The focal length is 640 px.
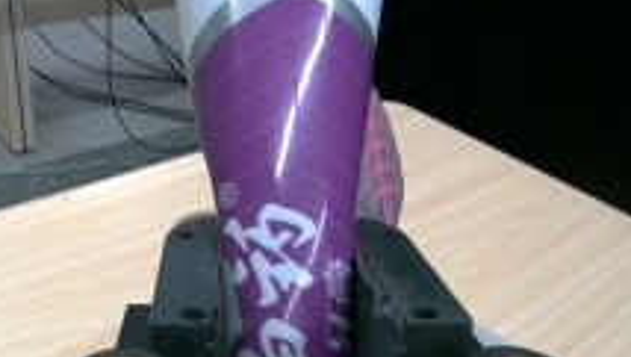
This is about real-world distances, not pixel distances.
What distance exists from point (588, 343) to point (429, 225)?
113 millimetres

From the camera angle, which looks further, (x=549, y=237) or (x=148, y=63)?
(x=148, y=63)

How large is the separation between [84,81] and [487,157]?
5.515 ft

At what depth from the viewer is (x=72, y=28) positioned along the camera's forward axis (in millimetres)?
2020

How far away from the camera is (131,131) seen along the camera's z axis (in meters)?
1.717

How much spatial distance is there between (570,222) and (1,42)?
1358mm

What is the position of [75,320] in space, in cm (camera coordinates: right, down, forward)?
(-11.4, 6.7, 28.9)

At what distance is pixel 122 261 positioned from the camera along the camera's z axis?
0.331 m

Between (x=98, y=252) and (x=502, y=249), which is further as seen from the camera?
(x=502, y=249)

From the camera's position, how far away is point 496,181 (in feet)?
1.553

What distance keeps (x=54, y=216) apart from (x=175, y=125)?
1478 mm

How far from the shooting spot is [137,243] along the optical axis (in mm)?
347

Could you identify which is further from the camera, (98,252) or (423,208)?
(423,208)

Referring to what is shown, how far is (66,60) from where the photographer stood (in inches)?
77.50

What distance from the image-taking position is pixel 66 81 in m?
1.897

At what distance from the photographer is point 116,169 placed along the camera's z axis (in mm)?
1569

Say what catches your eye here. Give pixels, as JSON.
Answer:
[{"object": "tube", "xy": [284, 237]}]

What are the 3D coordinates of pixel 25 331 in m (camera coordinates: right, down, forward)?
(-0.134, 0.071, 0.277)
